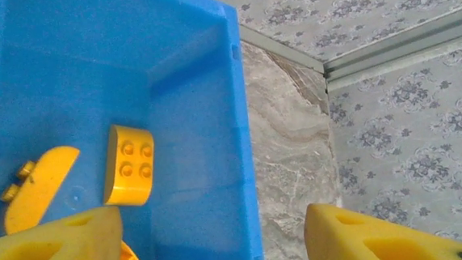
[request] I want a half-size crop that includes the part of the blue bin at (87,44). Which half do I discard, right or left?
A) right
B) left
[reply] A
[request] Which vertical line of a 3x3 composition grid lies farther from the blue bin at (87,44): left or right?
A) left
B) right
[reply] B
[request] If this image were spun half a turn, would the gripper appear right of the orange lego at (128,179)?
A) yes
B) no
[reply] B
